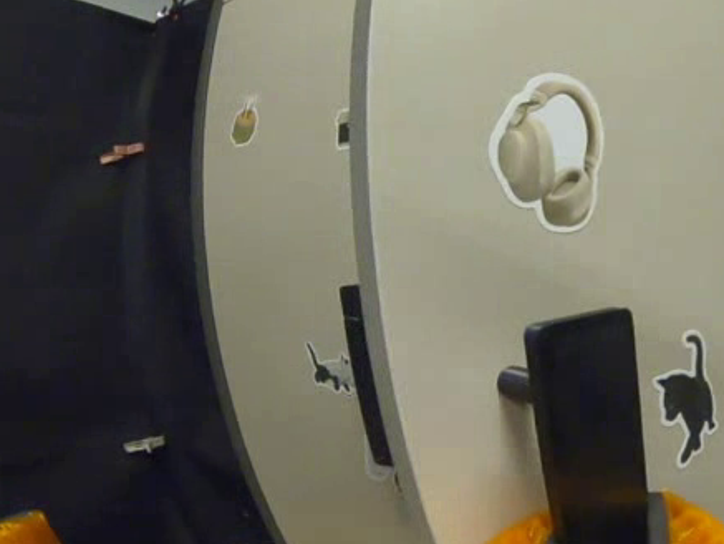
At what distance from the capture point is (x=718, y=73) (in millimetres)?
101

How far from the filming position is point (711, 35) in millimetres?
101

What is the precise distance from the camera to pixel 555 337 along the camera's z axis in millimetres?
100

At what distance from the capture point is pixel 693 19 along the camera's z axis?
102 mm

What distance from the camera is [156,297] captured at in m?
0.569

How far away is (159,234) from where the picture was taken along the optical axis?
576 mm

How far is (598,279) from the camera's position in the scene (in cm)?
10.7

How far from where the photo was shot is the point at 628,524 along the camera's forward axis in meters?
0.099

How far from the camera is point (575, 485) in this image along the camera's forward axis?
100 mm
